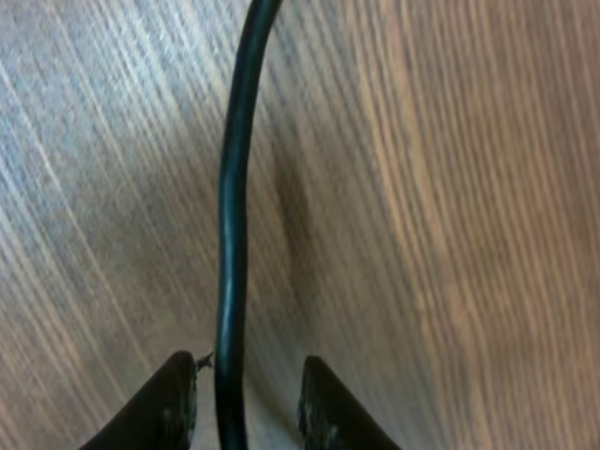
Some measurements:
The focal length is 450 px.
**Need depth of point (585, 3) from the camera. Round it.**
12 centimeters

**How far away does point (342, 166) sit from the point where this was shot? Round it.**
11 centimeters

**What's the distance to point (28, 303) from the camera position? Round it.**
10 centimeters

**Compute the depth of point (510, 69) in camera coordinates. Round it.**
12 centimeters

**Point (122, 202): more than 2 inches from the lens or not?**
Yep

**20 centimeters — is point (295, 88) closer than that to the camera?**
Yep

